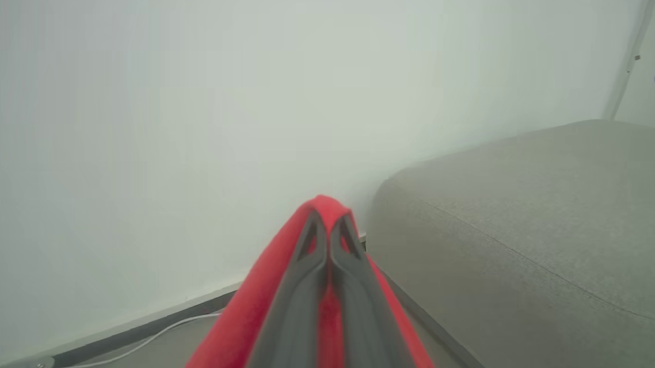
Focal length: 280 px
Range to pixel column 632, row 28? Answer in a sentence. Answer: Pixel column 632, row 28 appears at a camera distance of 109.4 cm.
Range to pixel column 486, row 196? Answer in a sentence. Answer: Pixel column 486, row 196 appears at a camera distance of 54.1 cm.
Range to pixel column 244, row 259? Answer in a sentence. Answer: Pixel column 244, row 259 appears at a camera distance of 73.9 cm.
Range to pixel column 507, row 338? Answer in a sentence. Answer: Pixel column 507, row 338 appears at a camera distance of 42.3 cm.
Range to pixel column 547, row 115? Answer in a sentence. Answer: Pixel column 547, row 115 appears at a camera distance of 111.5 cm.
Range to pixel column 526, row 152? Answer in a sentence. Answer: Pixel column 526, row 152 appears at a camera distance of 70.4 cm.
